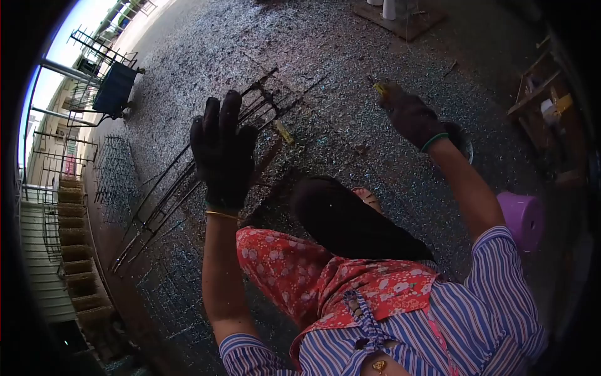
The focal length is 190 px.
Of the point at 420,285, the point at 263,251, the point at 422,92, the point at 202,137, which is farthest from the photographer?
the point at 422,92

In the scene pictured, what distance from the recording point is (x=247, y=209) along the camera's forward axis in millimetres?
881

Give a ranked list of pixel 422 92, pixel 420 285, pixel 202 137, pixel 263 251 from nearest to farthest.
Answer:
pixel 420 285 < pixel 202 137 < pixel 263 251 < pixel 422 92

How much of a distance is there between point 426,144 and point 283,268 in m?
0.383

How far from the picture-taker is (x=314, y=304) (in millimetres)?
386

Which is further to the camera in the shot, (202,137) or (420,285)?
(202,137)

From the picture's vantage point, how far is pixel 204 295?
0.799ft

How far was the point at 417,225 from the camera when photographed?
694 mm

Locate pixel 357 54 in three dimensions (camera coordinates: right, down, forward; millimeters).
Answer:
(265, -700, 796)

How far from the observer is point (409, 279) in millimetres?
208

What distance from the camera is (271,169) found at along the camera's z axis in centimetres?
86.3

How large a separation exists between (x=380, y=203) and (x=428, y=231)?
0.258m

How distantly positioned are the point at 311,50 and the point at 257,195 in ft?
2.689

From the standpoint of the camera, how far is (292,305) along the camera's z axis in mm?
376

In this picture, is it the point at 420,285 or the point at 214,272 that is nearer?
the point at 420,285

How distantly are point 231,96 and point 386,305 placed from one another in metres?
0.339

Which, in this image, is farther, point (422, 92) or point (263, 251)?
point (422, 92)

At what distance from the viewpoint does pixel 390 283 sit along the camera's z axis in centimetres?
22.6

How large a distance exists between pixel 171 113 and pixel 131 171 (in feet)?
2.178

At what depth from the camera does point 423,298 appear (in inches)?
6.53

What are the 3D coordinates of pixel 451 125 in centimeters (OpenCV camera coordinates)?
(60.9, -26.3, 60.0)

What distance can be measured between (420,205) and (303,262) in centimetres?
55.2

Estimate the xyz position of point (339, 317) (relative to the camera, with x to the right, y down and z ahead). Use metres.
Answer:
(0.047, 0.178, 0.219)
